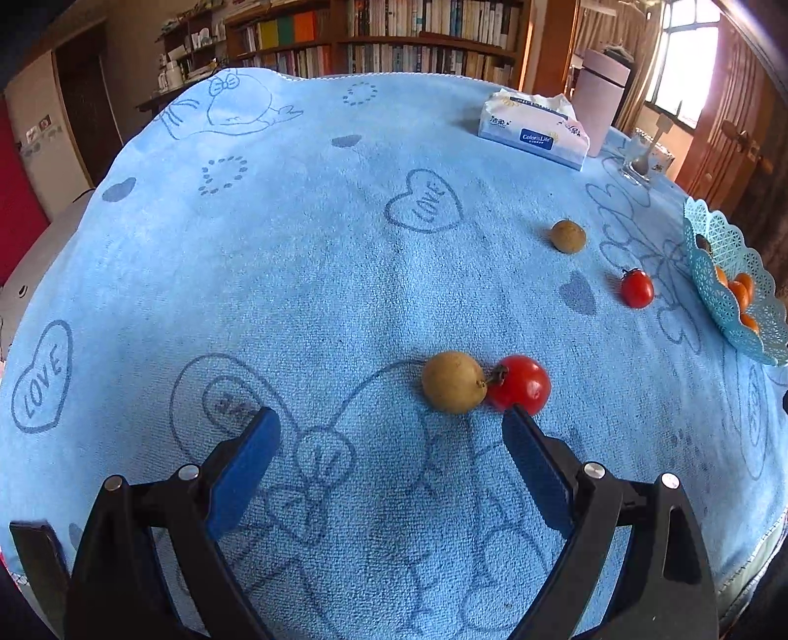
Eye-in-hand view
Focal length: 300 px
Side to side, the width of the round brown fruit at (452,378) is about 2.6cm.
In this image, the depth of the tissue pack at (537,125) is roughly 24.7cm.
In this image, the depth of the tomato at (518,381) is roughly 11.7cm.
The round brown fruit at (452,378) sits 11.7cm from the camera.
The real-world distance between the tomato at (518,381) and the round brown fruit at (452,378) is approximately 2.8cm.
